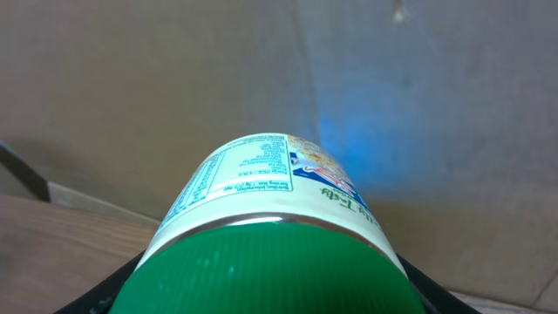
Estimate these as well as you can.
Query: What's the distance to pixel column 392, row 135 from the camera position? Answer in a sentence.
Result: Measured from the camera, pixel column 392, row 135 is 15.9 cm away.
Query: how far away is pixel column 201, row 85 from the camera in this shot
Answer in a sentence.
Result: Relative to the camera, pixel column 201, row 85 sits at a depth of 18.6 cm.
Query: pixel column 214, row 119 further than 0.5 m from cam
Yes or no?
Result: no
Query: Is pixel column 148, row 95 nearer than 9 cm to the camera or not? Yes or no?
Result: no
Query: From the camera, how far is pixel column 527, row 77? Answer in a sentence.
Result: The distance between the lens and pixel column 527, row 77 is 11.6 cm.
